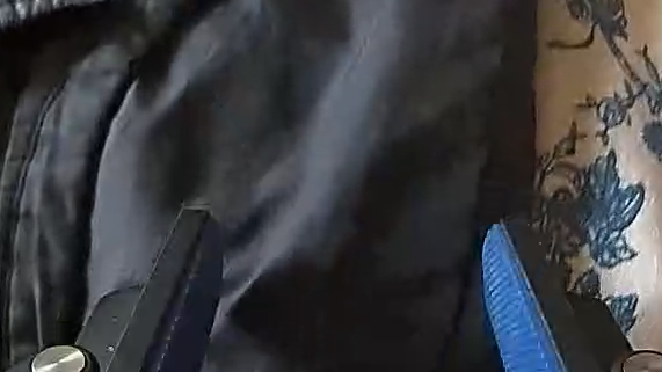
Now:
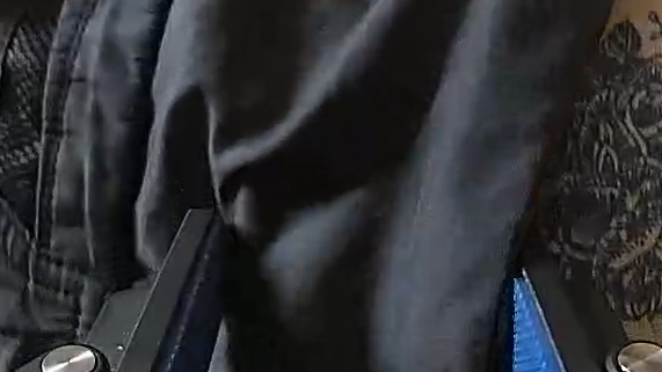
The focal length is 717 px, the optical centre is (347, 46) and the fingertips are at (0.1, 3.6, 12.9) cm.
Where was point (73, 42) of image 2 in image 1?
[18, 181]
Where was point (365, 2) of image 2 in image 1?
[283, 149]
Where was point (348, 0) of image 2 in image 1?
[267, 145]
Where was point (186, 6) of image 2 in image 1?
[116, 154]
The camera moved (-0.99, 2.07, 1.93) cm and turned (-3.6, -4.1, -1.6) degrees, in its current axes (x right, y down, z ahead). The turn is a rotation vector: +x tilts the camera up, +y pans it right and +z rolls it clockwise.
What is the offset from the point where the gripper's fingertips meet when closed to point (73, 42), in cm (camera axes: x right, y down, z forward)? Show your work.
Same point in image 1: (18, 181)
Lens distortion: too large to triangulate
Depth by eye ≈ 14.1 cm
Right of the camera ≈ -5.7 cm
Down from the camera ≈ -0.1 cm
From the fingertips = (right, down, depth) − fingertips = (-5.7, -0.1, 14.1) − (0.1, 3.6, 12.9) = (-5.8, -3.7, 1.2) cm
Between the fingers? no
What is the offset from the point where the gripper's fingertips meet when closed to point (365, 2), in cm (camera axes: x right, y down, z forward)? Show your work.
Same point in image 1: (283, 149)
Lens distortion: small
Without the rotation = (283, 149) rotated by (3.6, 4.1, 1.6) degrees = (333, 102)
Disparity in y = 102 − 2 = 100 px
Pixels from centre = 102 − 46 = 56 px
Depth = (focal length × move down − pixels from centre × move ahead) ÷ disparity = (717 × 2.07 − 56 × 1.93) ÷ 100 = (1484.19 − 108.08) ÷ 100 = 1376.11 ÷ 100 = 13.8 cm
Right of the camera = (x − centre x) × depth ÷ focal length = (365 − 347) × 13.8 ÷ 717 = 0.3 cm
Down from the camera = (y − centre y) × depth ÷ focal length = (2 − 46) × 13.8 ÷ 717 = -0.8 cm
From the fingertips = (right, down, depth) − fingertips = (0.3, -0.8, 13.8) − (0.1, 3.6, 12.9) = (0.2, -4.4, 0.9) cm
Between the fingers? no
